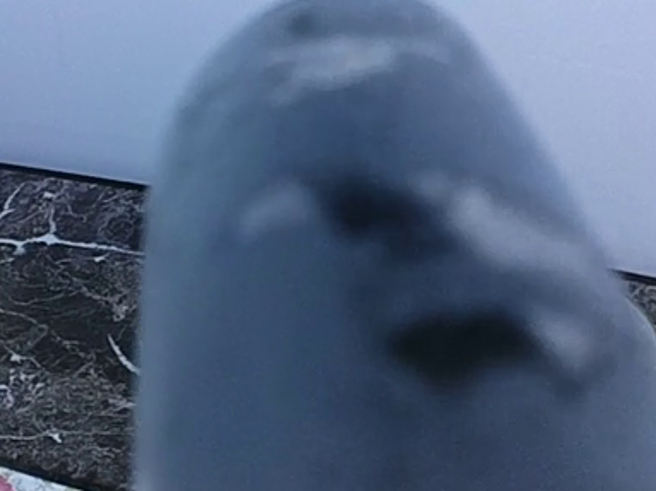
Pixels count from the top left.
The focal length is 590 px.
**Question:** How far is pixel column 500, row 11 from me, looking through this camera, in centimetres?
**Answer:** 39.5 centimetres

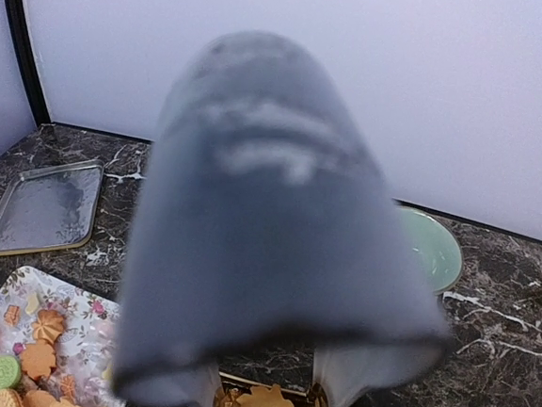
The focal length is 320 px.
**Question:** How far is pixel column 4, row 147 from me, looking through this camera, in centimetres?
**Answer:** 54.2 centimetres

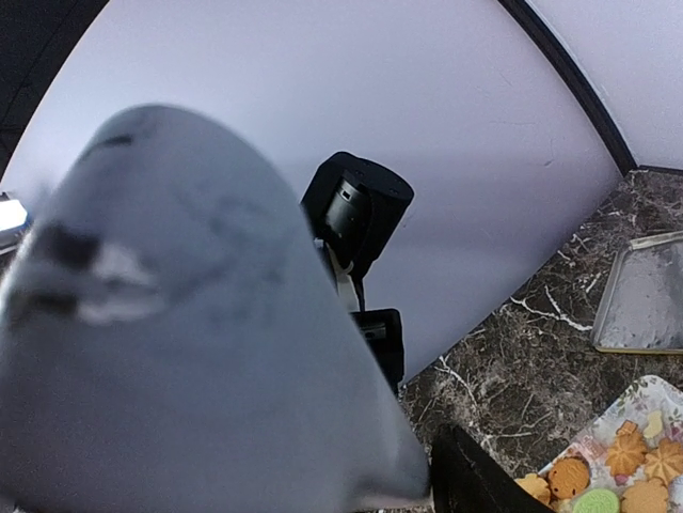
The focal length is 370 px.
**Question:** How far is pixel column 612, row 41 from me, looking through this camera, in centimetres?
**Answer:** 37.1 centimetres

